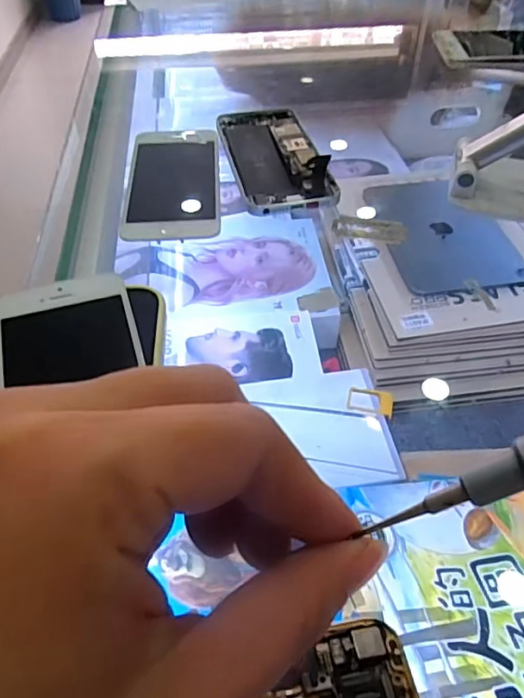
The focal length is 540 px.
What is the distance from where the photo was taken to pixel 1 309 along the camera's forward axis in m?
0.23

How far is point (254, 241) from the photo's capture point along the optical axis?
65.2 cm

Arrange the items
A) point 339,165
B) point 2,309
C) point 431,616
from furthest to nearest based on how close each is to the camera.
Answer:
point 339,165, point 431,616, point 2,309

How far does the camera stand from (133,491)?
0.261ft

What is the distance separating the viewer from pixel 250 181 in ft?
1.11

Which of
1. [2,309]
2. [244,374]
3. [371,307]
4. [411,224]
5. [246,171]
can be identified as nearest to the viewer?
[2,309]

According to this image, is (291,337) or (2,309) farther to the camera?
(291,337)

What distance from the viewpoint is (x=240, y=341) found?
52.7cm

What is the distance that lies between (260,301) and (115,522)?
51.1 centimetres

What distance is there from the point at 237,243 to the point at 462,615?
0.47 meters

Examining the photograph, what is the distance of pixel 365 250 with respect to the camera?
591 millimetres

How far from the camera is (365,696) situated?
154 millimetres

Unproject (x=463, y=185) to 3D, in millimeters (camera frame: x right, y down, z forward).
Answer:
(116, -94, 310)

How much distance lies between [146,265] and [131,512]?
0.56m

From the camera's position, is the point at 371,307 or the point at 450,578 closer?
the point at 450,578

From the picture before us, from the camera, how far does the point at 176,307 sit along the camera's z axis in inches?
22.58

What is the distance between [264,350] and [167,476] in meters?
0.44

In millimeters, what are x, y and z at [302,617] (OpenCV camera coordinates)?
(8, 51, 103)

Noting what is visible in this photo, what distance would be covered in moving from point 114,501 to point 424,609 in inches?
10.30

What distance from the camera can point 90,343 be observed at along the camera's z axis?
22.9cm

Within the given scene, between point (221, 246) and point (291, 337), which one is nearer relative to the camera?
point (291, 337)

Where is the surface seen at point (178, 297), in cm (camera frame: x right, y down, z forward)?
(-9.1, -5.6, 58.6)

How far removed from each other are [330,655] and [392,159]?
2.448 feet
